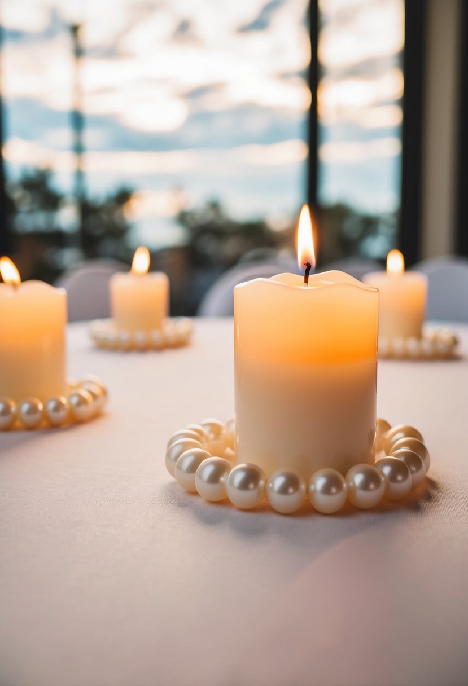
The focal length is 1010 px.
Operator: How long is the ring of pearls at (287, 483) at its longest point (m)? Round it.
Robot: 0.12 m
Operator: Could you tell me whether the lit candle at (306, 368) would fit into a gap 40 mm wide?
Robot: no
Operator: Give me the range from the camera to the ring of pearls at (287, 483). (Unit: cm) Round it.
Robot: 45 cm
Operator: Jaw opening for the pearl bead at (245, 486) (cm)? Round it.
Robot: 2 cm
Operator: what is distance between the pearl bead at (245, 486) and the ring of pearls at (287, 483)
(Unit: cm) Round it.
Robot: 2 cm
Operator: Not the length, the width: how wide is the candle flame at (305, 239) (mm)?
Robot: 8 mm
